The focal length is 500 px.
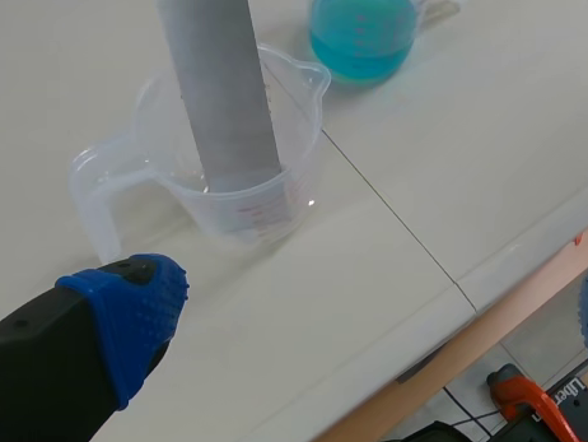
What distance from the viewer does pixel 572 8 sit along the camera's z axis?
0.40m

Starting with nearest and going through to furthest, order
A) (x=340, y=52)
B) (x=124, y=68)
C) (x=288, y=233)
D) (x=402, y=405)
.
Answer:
(x=288, y=233), (x=340, y=52), (x=124, y=68), (x=402, y=405)

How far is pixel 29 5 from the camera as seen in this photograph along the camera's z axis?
0.42 metres

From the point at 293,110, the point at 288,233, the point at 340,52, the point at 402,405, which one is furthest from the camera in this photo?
the point at 402,405

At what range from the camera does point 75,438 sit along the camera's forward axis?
0.08 m

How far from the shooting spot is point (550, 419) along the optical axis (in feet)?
1.40

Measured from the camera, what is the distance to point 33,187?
340mm

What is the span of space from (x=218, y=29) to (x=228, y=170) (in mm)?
69

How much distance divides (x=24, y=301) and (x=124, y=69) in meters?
0.18

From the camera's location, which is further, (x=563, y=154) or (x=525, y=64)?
(x=525, y=64)

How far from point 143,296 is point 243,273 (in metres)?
0.21

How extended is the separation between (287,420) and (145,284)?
19.2 cm

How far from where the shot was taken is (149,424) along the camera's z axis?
0.27 m

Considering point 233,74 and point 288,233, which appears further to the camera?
point 288,233

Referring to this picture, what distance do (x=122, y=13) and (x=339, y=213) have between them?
9.45 inches

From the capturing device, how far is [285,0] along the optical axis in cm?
41.2

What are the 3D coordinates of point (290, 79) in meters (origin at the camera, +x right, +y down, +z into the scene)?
(-0.001, -0.073, 0.268)

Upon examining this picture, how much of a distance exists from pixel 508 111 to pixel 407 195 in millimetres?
104

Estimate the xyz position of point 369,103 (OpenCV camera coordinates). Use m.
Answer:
(0.054, -0.083, 0.359)

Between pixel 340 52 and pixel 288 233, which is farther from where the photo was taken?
pixel 340 52

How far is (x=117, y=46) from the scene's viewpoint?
15.54 inches

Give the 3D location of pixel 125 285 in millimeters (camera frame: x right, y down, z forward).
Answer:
(-31, 12, 95)

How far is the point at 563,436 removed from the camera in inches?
16.60
